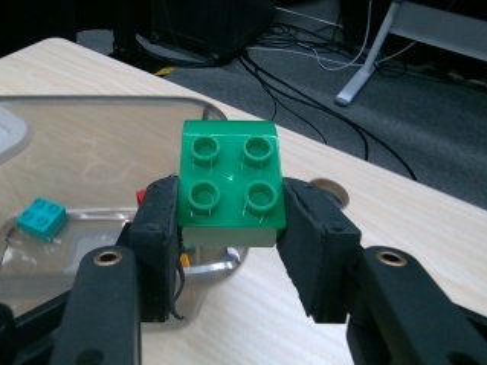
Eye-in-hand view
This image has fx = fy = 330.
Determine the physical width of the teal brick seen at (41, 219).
Approx. 3.8 cm.
